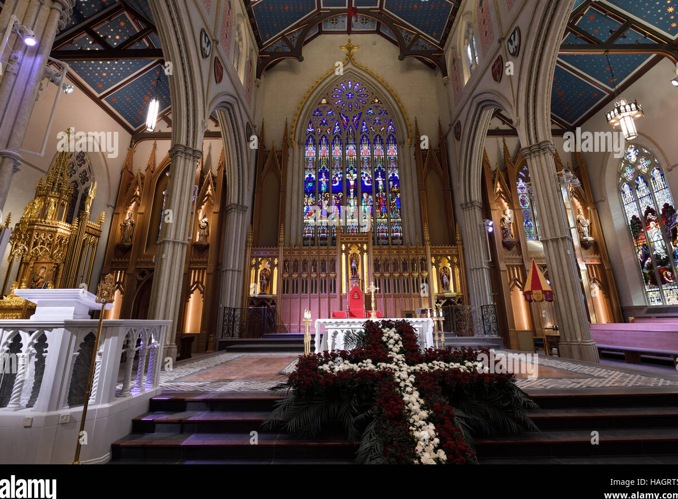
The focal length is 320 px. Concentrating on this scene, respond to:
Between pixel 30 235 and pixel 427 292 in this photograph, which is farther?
pixel 427 292

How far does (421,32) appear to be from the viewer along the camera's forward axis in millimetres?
14631

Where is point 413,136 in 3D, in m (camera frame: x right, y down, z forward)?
(3.38, -5.17, 14.47)

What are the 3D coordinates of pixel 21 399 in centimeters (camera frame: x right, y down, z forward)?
(-258, 121, 264)

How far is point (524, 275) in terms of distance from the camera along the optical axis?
41.3 ft

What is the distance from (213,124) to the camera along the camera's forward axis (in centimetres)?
1440

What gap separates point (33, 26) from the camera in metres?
3.85

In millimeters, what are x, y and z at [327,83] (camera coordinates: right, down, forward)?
(-570, -7945, 15148)

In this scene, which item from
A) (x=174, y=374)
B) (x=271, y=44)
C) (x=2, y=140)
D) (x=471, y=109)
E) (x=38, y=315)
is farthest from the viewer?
(x=271, y=44)

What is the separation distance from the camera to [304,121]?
14772 mm

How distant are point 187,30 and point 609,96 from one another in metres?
14.9

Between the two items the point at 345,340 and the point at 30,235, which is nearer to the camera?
the point at 345,340

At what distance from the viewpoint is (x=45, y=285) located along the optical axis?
26.9ft

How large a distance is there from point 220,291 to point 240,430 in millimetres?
9336

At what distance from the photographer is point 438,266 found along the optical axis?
1276 cm

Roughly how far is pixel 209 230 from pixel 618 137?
16.7m

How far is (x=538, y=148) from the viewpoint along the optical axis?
25.4ft

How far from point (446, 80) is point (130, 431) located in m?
16.2

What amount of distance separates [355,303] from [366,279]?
519cm

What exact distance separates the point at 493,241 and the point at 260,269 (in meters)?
9.47

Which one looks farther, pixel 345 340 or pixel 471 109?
pixel 471 109

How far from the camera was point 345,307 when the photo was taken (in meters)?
12.3

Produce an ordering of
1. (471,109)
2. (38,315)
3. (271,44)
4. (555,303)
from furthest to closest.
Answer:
(271,44) → (471,109) → (555,303) → (38,315)
